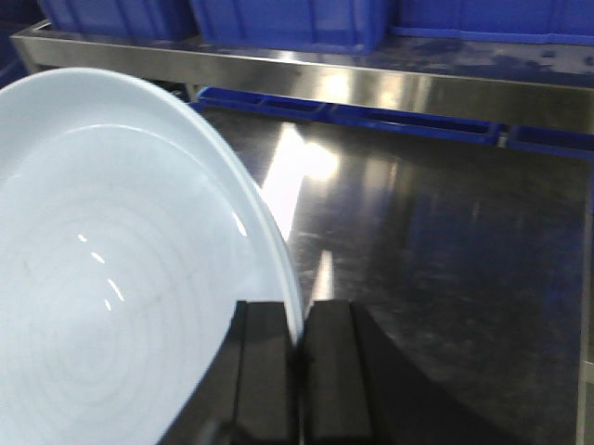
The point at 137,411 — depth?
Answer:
155 millimetres
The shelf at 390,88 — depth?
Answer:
593 millimetres
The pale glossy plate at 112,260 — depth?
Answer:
166 millimetres
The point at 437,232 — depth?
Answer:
481 millimetres
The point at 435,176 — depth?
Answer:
547 millimetres
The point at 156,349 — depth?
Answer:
157 millimetres
